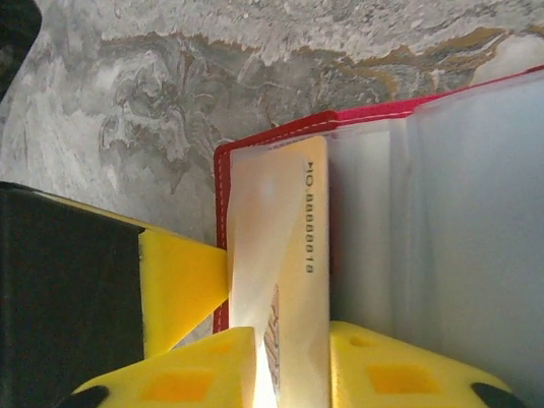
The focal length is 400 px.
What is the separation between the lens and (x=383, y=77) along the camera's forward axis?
3.97 inches

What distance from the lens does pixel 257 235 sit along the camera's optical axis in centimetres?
10.9

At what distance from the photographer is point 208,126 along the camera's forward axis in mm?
157

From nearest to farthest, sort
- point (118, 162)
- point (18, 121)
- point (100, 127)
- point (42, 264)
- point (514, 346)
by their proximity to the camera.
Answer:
1. point (514, 346)
2. point (42, 264)
3. point (118, 162)
4. point (100, 127)
5. point (18, 121)

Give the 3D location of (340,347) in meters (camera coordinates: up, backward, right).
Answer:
(-0.028, -0.078, 0.013)

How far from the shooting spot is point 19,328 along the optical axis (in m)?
0.09

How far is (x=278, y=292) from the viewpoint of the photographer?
0.319 ft

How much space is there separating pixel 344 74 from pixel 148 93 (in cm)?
12.1

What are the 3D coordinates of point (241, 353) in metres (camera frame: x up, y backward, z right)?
(-0.029, -0.078, -0.006)

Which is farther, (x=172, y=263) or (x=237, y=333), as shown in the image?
(x=172, y=263)

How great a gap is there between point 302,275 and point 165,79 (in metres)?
0.14

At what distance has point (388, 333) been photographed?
90mm

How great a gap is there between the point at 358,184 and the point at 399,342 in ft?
0.12

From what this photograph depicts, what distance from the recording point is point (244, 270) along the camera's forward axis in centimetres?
11.4

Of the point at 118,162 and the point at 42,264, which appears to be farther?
the point at 118,162

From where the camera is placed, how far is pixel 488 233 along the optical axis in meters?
0.07

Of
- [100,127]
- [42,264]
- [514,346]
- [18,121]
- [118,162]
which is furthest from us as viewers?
[18,121]

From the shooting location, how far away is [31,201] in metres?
0.09

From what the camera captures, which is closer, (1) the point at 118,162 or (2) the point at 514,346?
(2) the point at 514,346

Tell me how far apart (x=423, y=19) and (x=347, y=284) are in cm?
6.7

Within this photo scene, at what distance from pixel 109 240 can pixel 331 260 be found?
0.06 m

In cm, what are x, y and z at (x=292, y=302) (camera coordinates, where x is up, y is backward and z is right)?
(-2.3, -9.3, 0.5)
